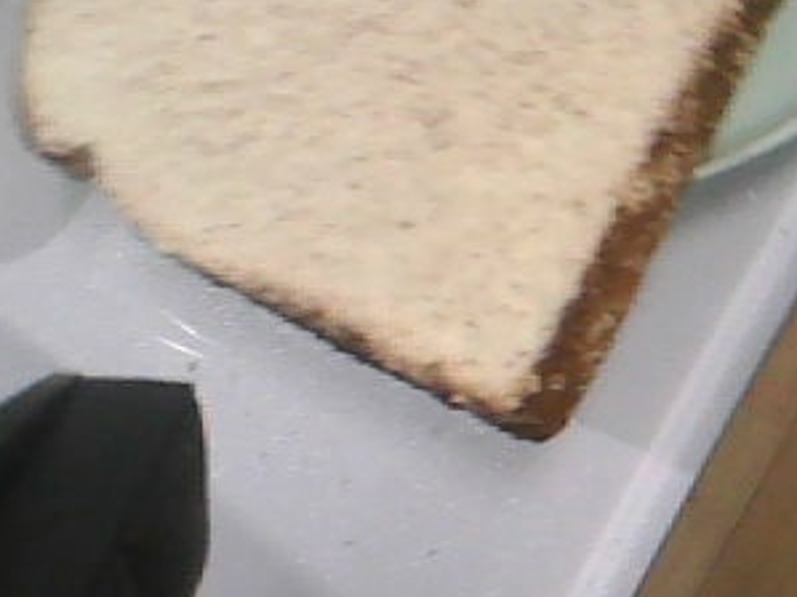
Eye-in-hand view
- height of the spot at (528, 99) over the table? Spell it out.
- one inch
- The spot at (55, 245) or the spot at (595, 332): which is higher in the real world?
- the spot at (595, 332)
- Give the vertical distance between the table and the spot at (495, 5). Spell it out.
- one inch
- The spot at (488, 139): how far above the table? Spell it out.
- one inch
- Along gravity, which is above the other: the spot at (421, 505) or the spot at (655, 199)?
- the spot at (655, 199)
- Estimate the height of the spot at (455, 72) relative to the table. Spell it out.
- one inch
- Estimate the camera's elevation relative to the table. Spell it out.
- nine inches
